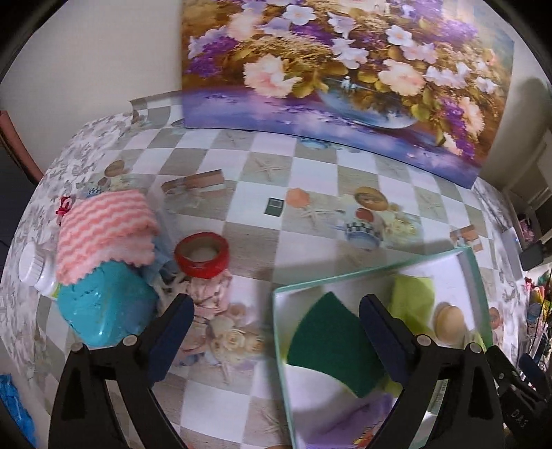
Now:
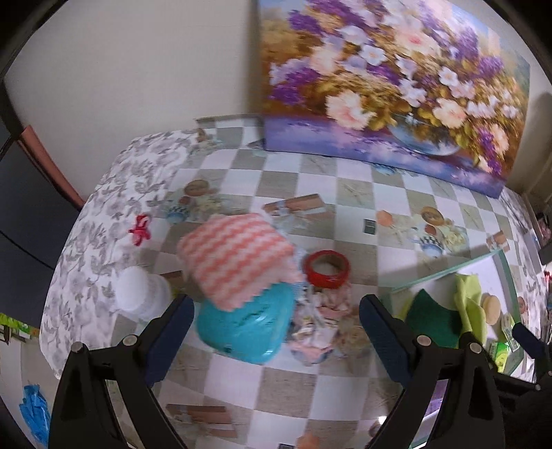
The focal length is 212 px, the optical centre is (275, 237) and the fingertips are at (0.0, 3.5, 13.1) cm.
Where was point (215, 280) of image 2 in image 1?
[62, 254]
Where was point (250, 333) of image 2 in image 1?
[83, 312]
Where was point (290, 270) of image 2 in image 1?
[137, 250]
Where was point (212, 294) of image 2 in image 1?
[57, 267]
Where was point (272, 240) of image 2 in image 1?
[127, 216]
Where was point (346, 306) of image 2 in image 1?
[214, 303]
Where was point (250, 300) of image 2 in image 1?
[83, 277]
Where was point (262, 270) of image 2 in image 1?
[98, 246]
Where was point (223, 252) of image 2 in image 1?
[79, 227]
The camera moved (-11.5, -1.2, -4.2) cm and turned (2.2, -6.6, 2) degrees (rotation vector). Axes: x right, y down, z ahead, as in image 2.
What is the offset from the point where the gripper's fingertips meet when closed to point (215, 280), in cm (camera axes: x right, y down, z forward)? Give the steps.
Match in image 1: (62, 254)
Lens distortion: too large to triangulate
Estimated depth ≈ 17.1 cm
Right of the camera ≈ -5.0 cm
Down from the camera ≈ 3.7 cm
From the fingertips = (right, down, depth) - fingertips = (-5.0, 3.7, 17.1) - (0.0, 3.5, 13.1) = (-5.0, 0.2, 4.0) cm
Between the fingers? no
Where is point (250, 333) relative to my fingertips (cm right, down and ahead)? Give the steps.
Match in image 1: (83, 312)
Lens distortion: too large to triangulate
Estimated depth ≈ 16.4 cm
Right of the camera ≈ -2.1 cm
Down from the camera ≈ 8.0 cm
From the fingertips = (right, down, depth) - fingertips = (-2.1, 8.0, 16.4) - (0.0, 3.5, 13.1) = (-2.1, 4.5, 3.3) cm
Between the fingers? no
